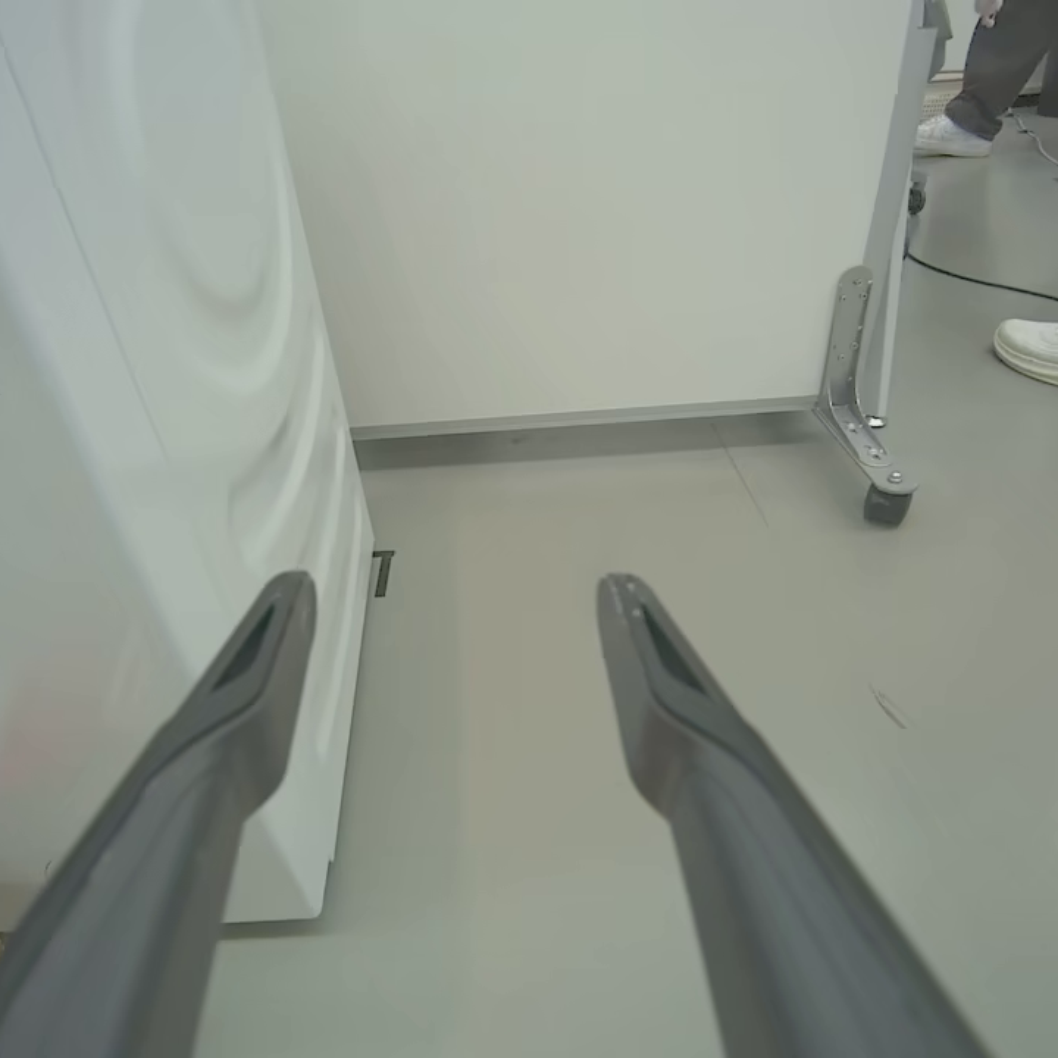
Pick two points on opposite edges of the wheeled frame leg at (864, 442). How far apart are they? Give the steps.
Real span ~ 24.8 cm
Endpoints: (835, 301), (881, 523)
Apparent span = sqrt((881 - 835)**2 + (523 - 301)**2) = 227 px
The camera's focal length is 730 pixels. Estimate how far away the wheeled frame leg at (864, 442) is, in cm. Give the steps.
Distance = focal length * real span / apparent span = 730 * 24.8 / 227 = 79.8 cm
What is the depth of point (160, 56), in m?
0.34
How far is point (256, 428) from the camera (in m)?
0.43
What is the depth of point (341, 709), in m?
0.59
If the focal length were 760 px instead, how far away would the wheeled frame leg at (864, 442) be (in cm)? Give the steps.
Distance = focal length * real span / apparent span = 760 * 24.8 / 227 = 83.0 cm
